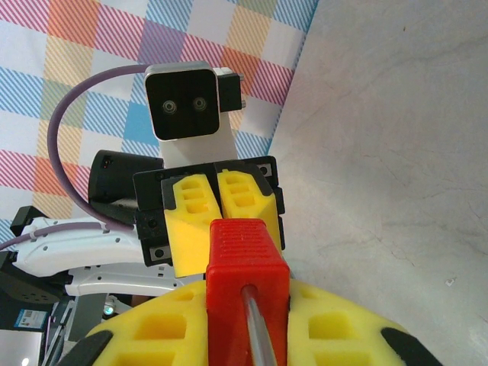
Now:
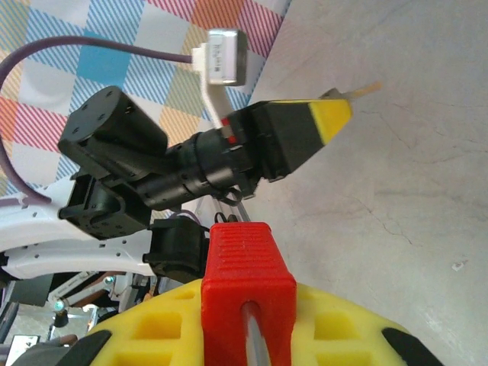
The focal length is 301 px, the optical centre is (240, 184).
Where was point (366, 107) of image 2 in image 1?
[368, 151]
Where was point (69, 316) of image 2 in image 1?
hidden
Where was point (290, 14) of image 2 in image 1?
[299, 68]
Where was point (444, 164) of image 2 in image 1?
[432, 199]
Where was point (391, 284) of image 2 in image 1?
[402, 301]
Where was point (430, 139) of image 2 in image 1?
[419, 178]
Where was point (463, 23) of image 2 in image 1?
[433, 87]
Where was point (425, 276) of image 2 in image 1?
[426, 292]
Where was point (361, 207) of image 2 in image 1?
[373, 237]
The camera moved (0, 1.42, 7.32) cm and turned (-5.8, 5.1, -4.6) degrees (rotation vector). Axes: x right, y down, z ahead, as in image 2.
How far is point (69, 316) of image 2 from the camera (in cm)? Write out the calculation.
Match in image 1: hidden, so can't triangulate
Estimated depth ≈ 314.0 cm
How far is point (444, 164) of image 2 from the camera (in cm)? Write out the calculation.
Match in image 1: (432, 199)
Lens distortion: small
Without the rotation = (432, 199) rotated by (5.8, -5.1, 4.6) degrees = (395, 182)
Parallax in x = 395 - 444 = -49 px
Pixels from centre = 395 - 240 = 155 px
Depth = (focal length · move right - pixels from centre · move ahead) / parallax = (301 · 0 - 155 · 7.32) / (-49) = (0 - 1134.6) / (-49) = -1134.6 / (-49) = 23.2 cm
